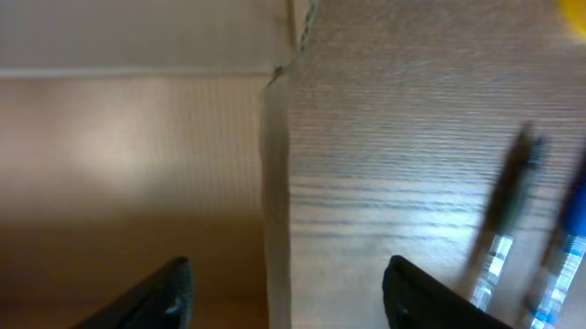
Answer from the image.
* **the blue pen seen at (548, 291) depth from viewpoint:** 18.6 centimetres.
* **the blue pen seen at (548, 291) side relative to gripper (left/right):** Right.
* **vertical aim offset for the blue pen seen at (548, 291), gripper frame:** 8.1 centimetres down.
